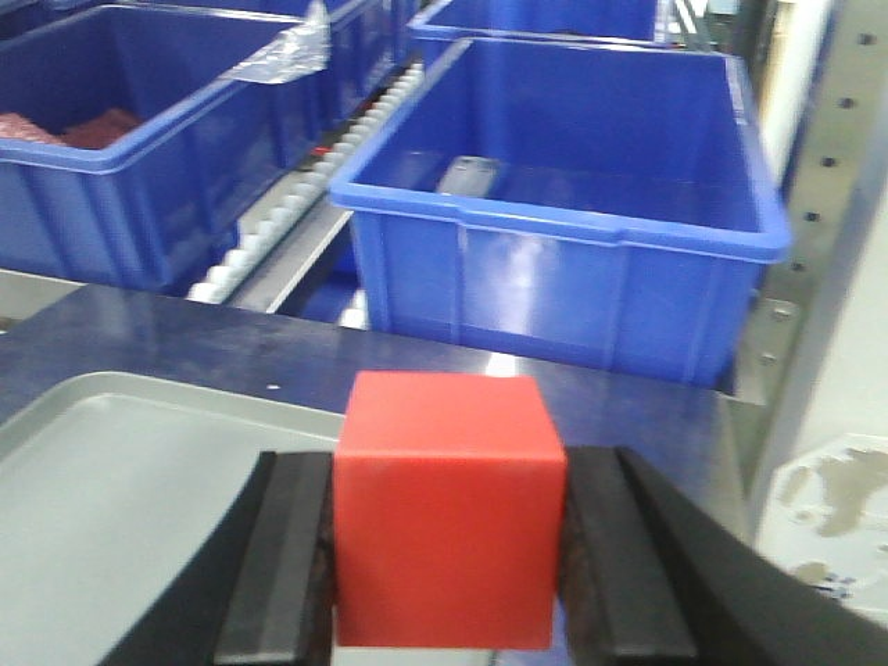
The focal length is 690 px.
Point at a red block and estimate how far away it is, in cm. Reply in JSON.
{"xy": [447, 505], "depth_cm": 10.2}
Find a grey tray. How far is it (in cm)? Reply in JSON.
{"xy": [111, 486], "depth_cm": 42.2}
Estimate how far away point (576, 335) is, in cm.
54.9
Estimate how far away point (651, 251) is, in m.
0.48
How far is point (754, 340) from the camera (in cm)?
70.0
